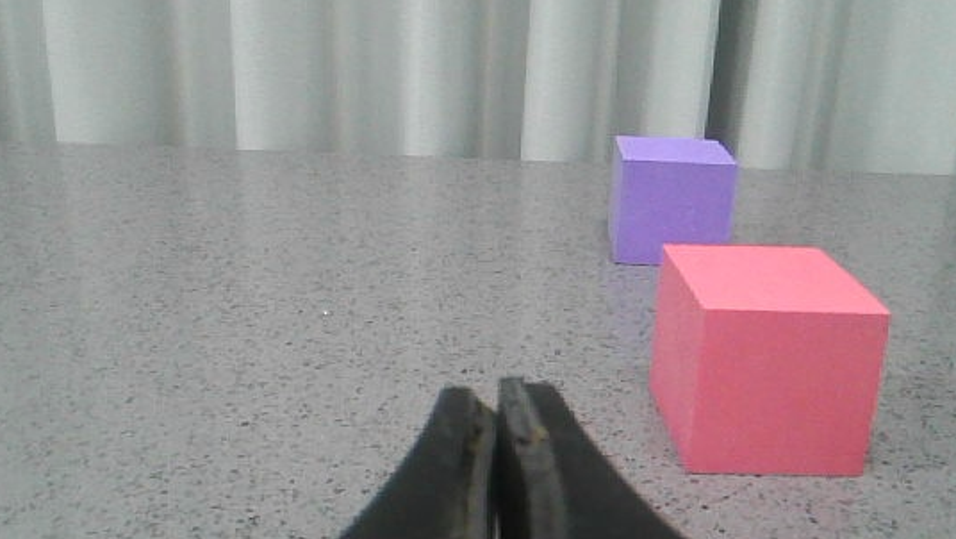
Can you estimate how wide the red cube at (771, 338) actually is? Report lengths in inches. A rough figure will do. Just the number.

3

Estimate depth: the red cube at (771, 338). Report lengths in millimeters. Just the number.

275

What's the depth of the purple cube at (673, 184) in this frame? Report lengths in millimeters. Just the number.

464

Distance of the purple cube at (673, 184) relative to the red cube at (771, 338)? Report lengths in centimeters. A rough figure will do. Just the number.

20

